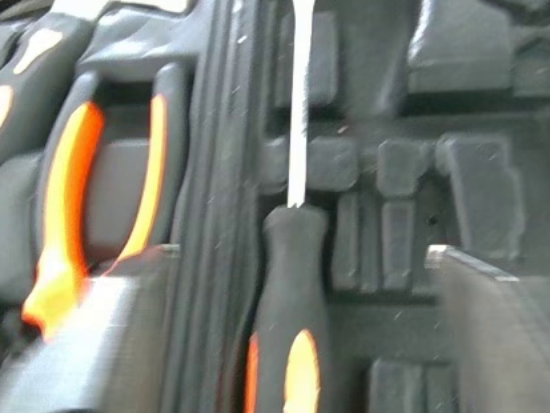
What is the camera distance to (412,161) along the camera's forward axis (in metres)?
0.168

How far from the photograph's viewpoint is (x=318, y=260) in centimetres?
16.2

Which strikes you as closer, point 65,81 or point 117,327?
point 117,327

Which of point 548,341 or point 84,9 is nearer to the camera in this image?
point 548,341

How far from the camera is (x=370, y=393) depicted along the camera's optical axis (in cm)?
14.6

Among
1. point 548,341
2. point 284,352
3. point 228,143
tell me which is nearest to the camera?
point 548,341

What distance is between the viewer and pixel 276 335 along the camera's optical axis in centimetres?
14.9

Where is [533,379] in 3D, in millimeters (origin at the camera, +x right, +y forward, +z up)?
(37, 75, -25)

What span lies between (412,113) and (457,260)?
65mm

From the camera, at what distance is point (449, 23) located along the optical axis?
18.9 centimetres

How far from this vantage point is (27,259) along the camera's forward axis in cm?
17.6

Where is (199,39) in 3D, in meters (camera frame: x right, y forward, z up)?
(-0.029, 0.205, 0.064)

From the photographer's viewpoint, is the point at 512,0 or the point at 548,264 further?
the point at 512,0

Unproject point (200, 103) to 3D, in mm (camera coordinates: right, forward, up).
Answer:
(-26, 186, 36)

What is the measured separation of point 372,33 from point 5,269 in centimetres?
15.8

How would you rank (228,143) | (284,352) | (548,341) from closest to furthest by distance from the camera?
(548,341) < (284,352) < (228,143)

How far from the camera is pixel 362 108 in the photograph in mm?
192

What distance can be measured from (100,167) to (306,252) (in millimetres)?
86

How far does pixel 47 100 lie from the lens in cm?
20.3

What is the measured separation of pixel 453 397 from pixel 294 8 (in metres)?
0.155

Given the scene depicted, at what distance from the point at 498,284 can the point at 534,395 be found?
39 mm

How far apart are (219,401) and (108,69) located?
0.443ft

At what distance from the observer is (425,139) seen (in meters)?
0.183
